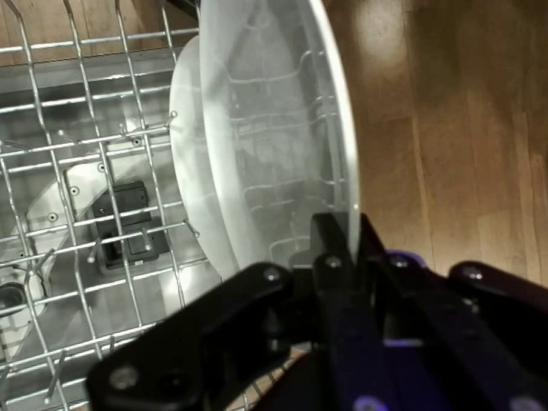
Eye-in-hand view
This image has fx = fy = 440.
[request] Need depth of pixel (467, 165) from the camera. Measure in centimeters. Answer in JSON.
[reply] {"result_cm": 120.2}
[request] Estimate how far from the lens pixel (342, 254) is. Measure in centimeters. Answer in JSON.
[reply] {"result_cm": 13.5}
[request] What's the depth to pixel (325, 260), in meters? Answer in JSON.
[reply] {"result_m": 0.130}
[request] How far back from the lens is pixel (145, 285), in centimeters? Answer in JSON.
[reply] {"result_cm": 41.8}
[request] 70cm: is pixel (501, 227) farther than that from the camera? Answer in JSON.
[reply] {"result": true}
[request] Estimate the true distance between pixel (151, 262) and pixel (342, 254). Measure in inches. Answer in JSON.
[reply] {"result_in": 12.7}
